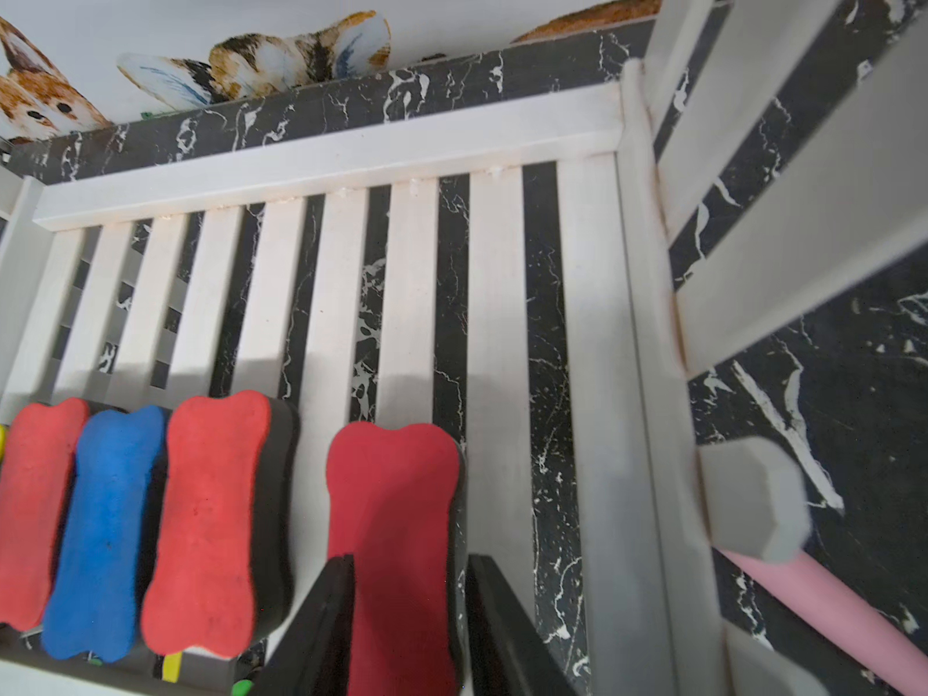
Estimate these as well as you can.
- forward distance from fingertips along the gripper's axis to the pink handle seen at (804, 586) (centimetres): 6
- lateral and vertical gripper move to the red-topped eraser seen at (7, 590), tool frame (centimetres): 14 to the left / 4 down
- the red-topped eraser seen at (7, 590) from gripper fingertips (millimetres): 145
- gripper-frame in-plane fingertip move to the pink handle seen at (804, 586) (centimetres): 18 to the right / 8 down
